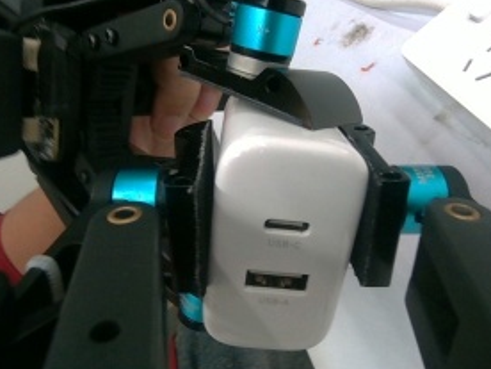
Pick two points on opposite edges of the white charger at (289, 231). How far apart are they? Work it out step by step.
True size ≈ 3.1 cm
Edge pixels: (213, 219), (352, 241)
Size in pixels = √((352 - 213)² + (241 - 219)²) = 141 px
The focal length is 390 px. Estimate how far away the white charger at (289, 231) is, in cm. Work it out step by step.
Distance = focal length · true size / size in pixels = 390 · 3.1 / 141 = 8.6 cm
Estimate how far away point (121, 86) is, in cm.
14.2
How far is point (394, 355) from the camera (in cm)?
17.6
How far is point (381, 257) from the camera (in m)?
0.085
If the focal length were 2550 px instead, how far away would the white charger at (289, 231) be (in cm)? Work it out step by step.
Distance = focal length · true size / size in pixels = 2550 · 3.1 / 141 = 56.1 cm
